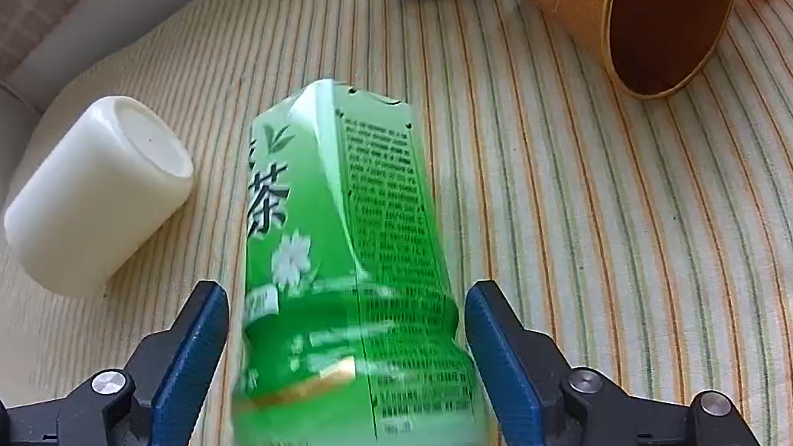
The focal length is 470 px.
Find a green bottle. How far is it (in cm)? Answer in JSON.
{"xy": [357, 399], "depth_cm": 8.5}
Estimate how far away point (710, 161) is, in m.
0.117
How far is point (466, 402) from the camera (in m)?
0.093
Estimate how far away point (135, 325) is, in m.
0.219
